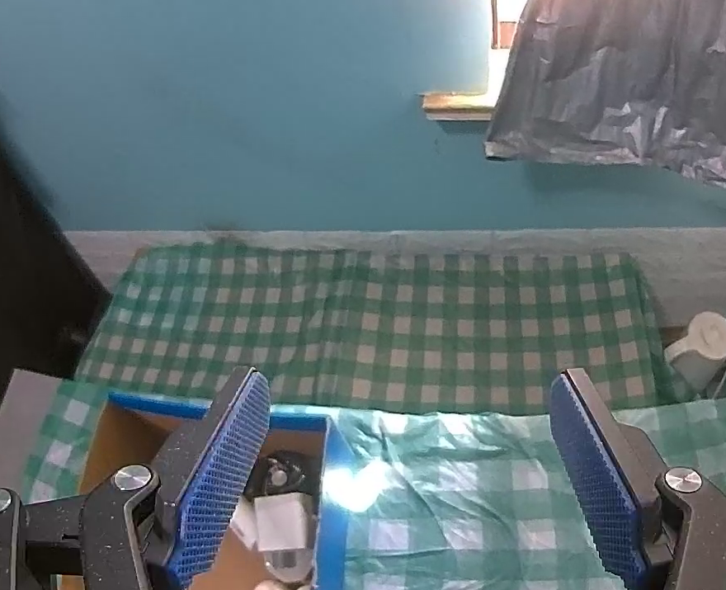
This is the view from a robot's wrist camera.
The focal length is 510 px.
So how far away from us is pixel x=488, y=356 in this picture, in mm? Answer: 896 mm.
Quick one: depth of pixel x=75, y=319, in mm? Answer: 1301 mm.
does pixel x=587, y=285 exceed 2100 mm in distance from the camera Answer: No.
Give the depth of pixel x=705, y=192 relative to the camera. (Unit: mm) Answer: 797 mm.
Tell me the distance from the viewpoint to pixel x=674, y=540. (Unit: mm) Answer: 65 mm.
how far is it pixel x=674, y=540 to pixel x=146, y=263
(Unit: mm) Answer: 1237 mm.
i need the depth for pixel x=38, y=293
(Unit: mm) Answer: 1163 mm.
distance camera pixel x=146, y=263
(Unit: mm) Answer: 1155 mm.
